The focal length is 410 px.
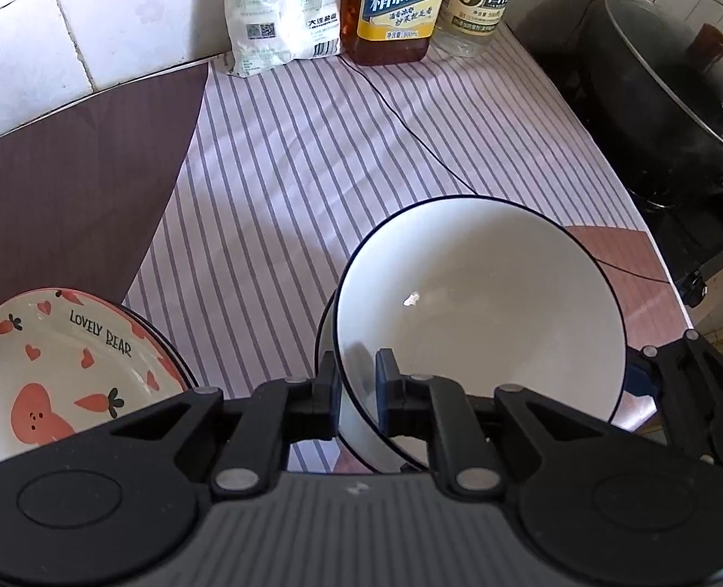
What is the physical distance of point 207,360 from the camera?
0.806ft

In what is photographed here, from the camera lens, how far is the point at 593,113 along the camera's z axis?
359mm

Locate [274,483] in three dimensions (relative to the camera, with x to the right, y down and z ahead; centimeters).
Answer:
(-1.4, 3.2, 6.2)

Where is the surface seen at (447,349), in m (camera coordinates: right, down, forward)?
(0.039, 0.026, 0.183)

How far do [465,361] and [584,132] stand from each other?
1.040ft

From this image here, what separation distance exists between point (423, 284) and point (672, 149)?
333 millimetres

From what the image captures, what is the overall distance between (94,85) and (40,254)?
176 millimetres

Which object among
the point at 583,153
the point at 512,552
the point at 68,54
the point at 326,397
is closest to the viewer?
the point at 512,552

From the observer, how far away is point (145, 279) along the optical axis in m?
0.254

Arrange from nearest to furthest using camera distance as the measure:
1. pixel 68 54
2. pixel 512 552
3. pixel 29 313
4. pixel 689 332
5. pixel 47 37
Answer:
pixel 512 552 < pixel 689 332 < pixel 29 313 < pixel 47 37 < pixel 68 54

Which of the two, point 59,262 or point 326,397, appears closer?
point 326,397

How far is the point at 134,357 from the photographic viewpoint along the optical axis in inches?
8.10

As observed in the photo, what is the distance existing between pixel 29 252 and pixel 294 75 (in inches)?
10.76

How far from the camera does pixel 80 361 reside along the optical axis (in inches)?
8.19

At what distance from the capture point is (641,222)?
1.083 feet

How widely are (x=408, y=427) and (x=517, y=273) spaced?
110mm

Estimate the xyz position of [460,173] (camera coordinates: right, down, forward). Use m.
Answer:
(0.080, -0.096, 0.314)

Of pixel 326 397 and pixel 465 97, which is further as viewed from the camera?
pixel 465 97

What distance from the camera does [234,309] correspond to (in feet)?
0.846

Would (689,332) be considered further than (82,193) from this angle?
No

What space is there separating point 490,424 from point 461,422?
0.63 inches

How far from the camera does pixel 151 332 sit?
199 millimetres

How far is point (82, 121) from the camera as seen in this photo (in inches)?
11.20
